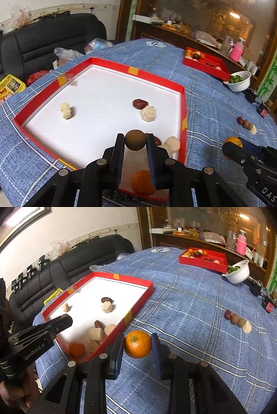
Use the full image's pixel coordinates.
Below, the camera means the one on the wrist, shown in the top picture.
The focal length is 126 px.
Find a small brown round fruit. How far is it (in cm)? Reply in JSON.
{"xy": [135, 139], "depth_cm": 11.3}
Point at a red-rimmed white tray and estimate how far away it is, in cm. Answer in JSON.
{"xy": [183, 104], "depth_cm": 25.5}
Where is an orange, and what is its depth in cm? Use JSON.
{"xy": [143, 182], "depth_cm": 12.1}
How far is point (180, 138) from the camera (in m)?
0.20
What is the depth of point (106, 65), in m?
0.32
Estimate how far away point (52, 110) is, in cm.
19.7
